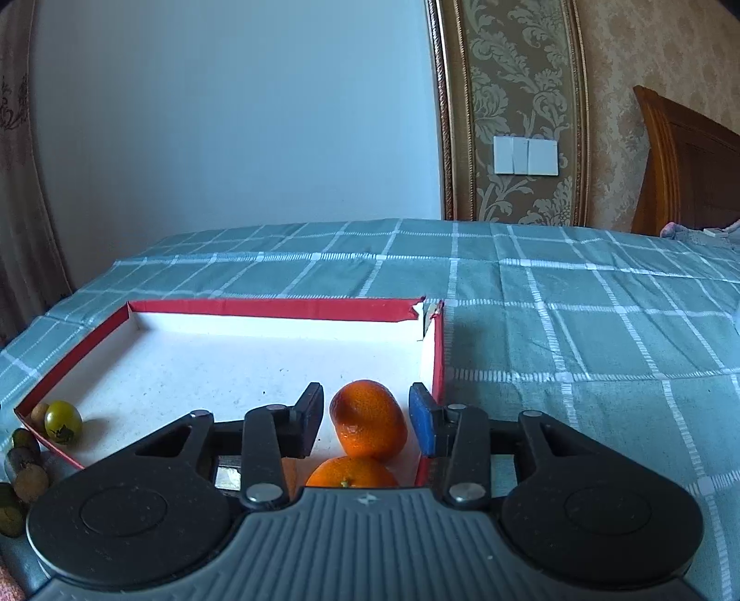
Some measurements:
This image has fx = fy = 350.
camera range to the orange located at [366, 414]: 0.156 metres
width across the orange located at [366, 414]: 0.032 metres
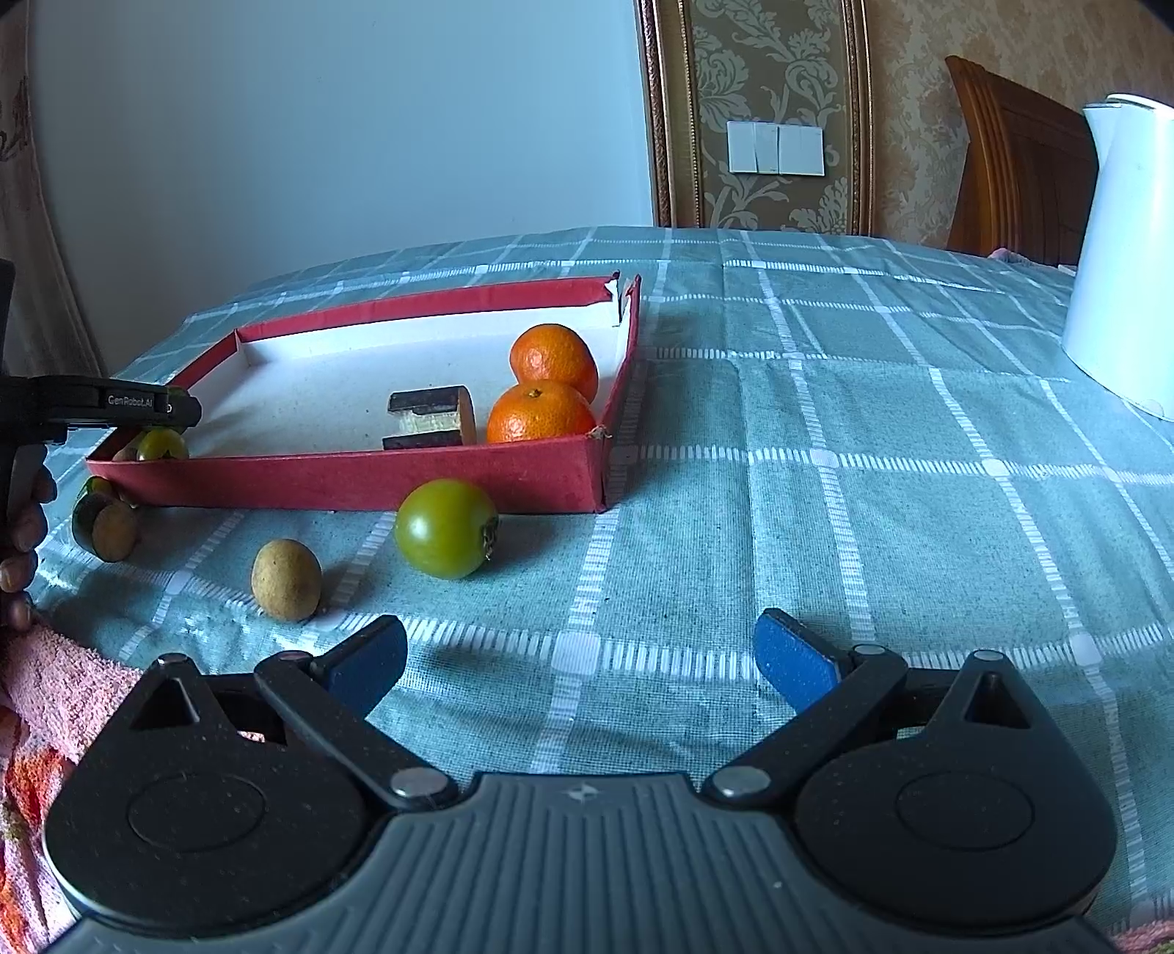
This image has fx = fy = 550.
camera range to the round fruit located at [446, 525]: 0.171 metres
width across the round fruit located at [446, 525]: 0.034 metres
